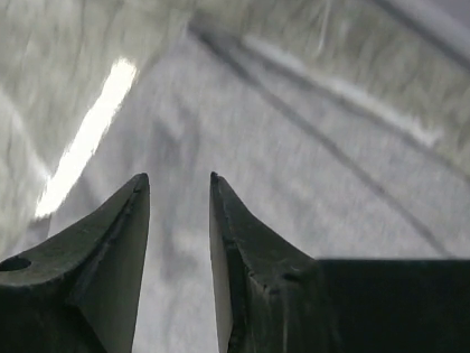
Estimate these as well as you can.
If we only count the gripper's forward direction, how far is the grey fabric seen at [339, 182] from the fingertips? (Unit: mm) Roughly 39 millimetres.
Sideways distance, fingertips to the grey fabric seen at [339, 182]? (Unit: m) Right 0.077 metres.
